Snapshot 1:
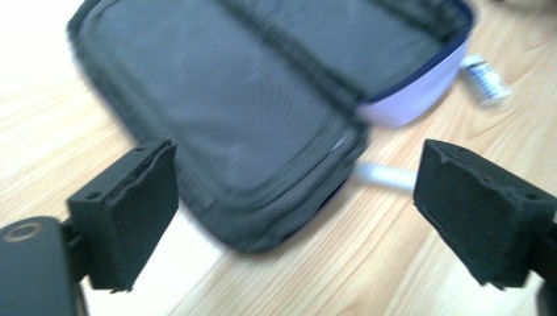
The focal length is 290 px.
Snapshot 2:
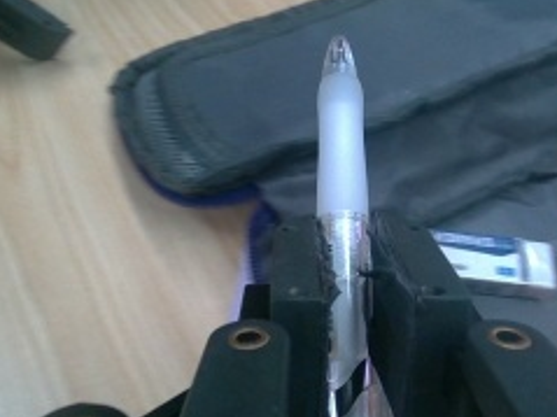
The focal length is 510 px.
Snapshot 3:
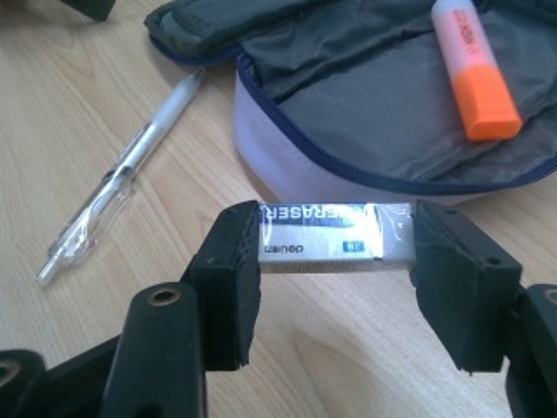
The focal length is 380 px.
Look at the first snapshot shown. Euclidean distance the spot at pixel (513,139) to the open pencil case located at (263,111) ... 17.5 cm
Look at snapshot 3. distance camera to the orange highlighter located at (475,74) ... 18.9 cm
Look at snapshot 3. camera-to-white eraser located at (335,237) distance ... 8.9 cm
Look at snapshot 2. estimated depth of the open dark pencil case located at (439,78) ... 18.7 cm
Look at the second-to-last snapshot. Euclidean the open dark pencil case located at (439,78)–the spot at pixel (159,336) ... 13.6 cm
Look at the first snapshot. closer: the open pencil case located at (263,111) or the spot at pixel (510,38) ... the open pencil case located at (263,111)
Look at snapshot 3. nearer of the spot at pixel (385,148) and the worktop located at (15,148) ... the spot at pixel (385,148)
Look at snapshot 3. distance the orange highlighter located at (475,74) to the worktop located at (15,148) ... 25.7 cm
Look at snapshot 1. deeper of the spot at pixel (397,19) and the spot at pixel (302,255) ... the spot at pixel (397,19)
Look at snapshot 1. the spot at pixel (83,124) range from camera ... 18.0 cm
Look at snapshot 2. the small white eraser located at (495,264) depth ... 16.5 cm
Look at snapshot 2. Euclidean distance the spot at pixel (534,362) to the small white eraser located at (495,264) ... 11.1 cm
